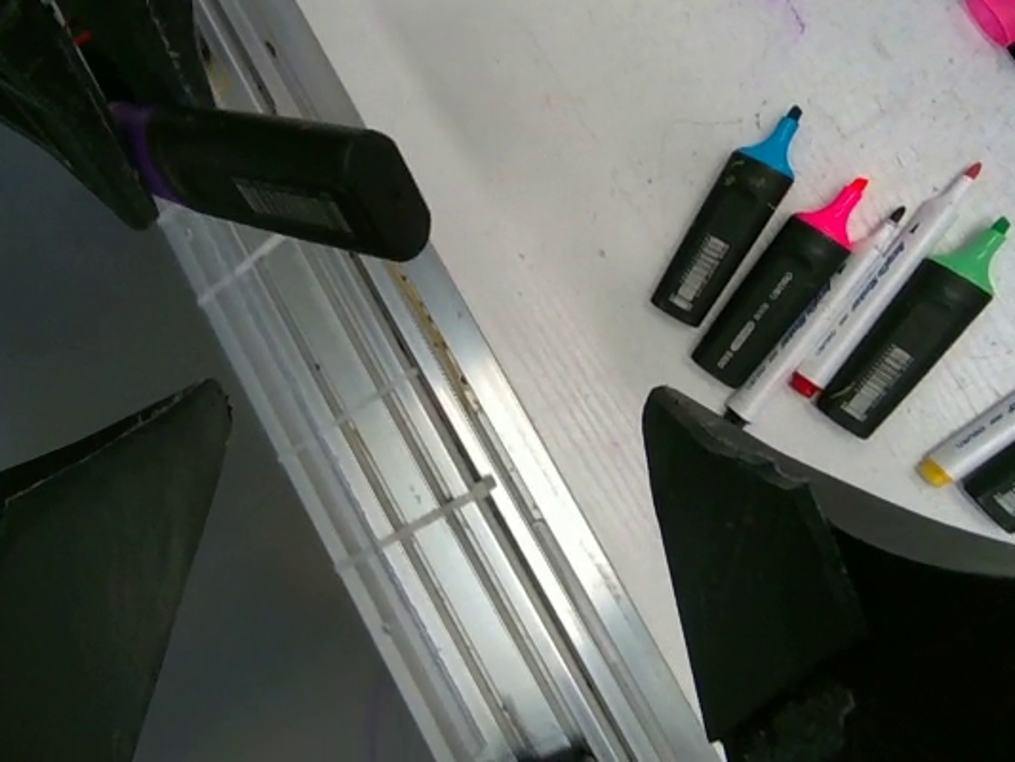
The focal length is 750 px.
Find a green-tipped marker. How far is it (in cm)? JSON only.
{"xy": [949, 290], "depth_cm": 28.2}
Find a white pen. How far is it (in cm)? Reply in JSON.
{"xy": [932, 220], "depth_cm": 29.0}
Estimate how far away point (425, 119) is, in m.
0.369
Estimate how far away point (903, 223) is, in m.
0.301
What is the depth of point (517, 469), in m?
0.364
